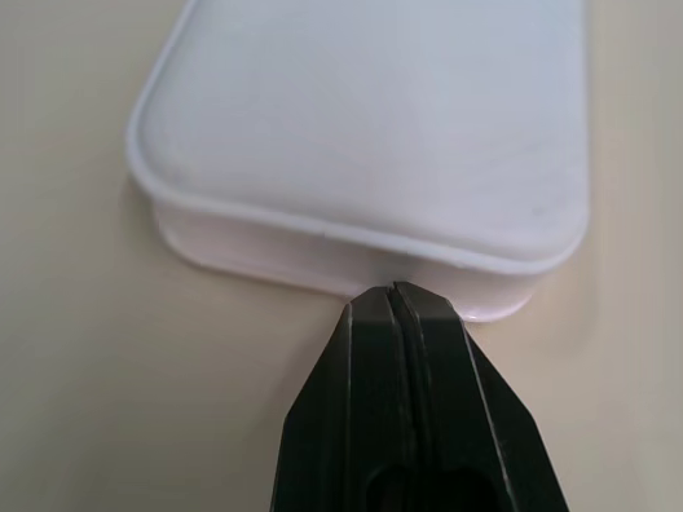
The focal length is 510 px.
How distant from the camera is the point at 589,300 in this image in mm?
108

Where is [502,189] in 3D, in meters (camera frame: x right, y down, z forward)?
(0.030, -0.012, 0.093)

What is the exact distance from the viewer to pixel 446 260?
0.286ft

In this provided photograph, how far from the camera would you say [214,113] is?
3.78 inches

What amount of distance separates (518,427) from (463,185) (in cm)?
4.7

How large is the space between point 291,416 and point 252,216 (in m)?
0.037

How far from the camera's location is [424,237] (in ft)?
0.287

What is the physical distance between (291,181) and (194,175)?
0.017m

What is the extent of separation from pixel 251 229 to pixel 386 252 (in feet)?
0.078

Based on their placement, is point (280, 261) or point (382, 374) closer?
point (382, 374)

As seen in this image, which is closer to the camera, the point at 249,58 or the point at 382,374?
the point at 382,374

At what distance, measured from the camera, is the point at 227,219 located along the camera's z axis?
0.293 feet

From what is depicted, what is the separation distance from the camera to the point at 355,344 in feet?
0.224

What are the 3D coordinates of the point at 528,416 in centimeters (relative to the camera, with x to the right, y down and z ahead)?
(2.3, 2.0, 6.1)

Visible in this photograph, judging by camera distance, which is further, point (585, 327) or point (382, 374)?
point (585, 327)

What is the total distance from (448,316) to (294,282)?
3.7 centimetres

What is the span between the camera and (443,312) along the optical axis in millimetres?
74

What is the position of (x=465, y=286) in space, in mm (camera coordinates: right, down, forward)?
(22, 6, 92)

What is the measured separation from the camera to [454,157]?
9.5cm

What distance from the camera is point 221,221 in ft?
0.296
